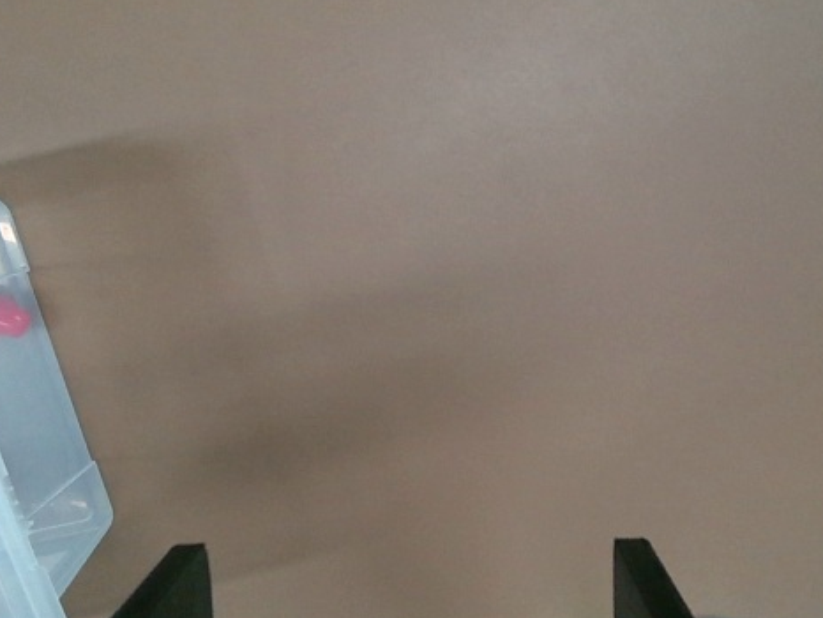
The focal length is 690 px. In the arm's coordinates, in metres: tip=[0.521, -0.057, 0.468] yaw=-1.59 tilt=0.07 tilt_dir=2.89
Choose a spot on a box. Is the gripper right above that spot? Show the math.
Box: at (0, 509)
Spot straight below the gripper: (449, 278)
Gap right in the picture ≈ -0.313 m
Gap up in the picture ≈ -0.137 m
Picture right, in the arm's axes = (cos(yaw), sin(yaw)) = (cos(-1.59), sin(-1.59)) = (-0.019, -1.000)
Picture up, in the arm's axes = (-sin(yaw), cos(yaw)) = (1.000, -0.019)
Move = gap right × picture right + gap up × picture up = -0.313 × (-0.019, -1.000) + (-0.137) × (1.000, -0.019) = (-0.131, 0.316) m
Target = tip + move = (0.521, -0.057) + (-0.131, 0.316) = (0.390, 0.259) m
Distance to move = √((-0.131)² + 0.316²) = 0.342 m
Lined up (within 0.02 m)? 0.342 ≥ 0.02, so no
